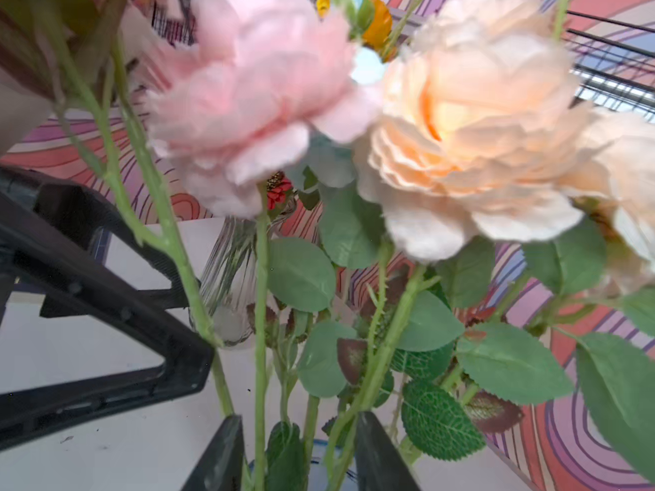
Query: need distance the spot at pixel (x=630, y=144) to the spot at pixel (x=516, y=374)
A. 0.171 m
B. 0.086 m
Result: B. 0.086 m
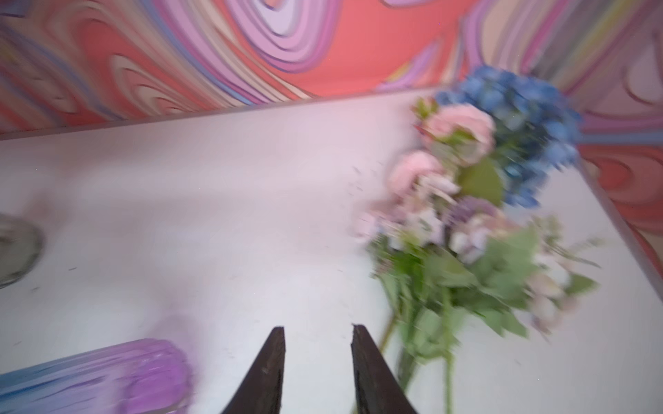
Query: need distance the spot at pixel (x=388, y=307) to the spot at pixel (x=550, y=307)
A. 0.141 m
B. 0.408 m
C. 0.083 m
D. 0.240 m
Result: A. 0.141 m
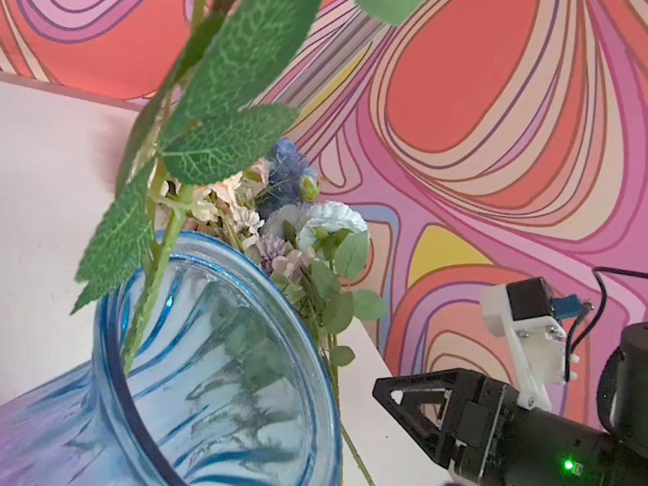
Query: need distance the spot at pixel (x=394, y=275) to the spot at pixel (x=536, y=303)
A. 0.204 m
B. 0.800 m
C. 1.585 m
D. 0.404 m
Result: D. 0.404 m
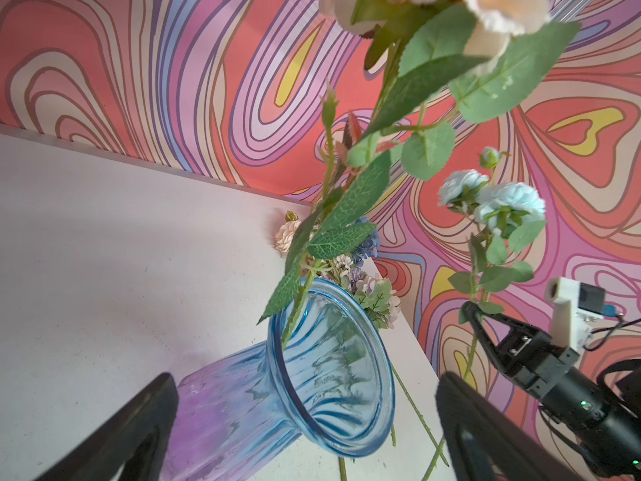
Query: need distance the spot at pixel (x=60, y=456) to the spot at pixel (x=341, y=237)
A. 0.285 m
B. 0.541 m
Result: A. 0.285 m
